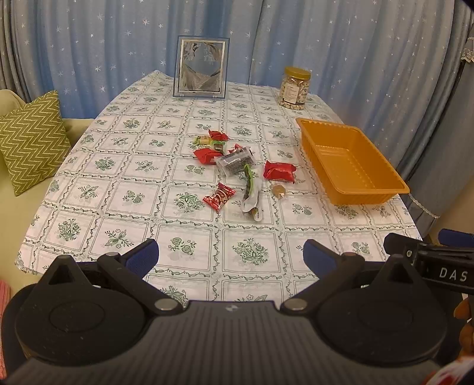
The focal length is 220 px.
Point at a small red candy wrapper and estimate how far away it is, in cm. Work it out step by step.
Pixel: (275, 171)
Edge pixels: (264, 169), (292, 173)
Size in pixels = √((292 − 264)² + (173 − 169)²) = 28 px
True size ≈ 5.6 cm
Depth = focal length × true size ÷ size in pixels = 220 × 5.6 ÷ 28 = 44.0 cm
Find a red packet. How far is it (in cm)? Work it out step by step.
Pixel: (206, 155)
Edge pixels: (195, 156), (221, 156)
Size in pixels = 221 − 195 = 26 px
True size ≈ 5.2 cm
Depth = focal length × true size ÷ size in pixels = 220 × 5.2 ÷ 26 = 44.0 cm
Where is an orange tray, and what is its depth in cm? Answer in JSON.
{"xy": [354, 173], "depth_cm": 49.9}
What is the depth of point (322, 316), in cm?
5.2
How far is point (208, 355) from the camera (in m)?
0.041
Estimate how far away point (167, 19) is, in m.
0.705
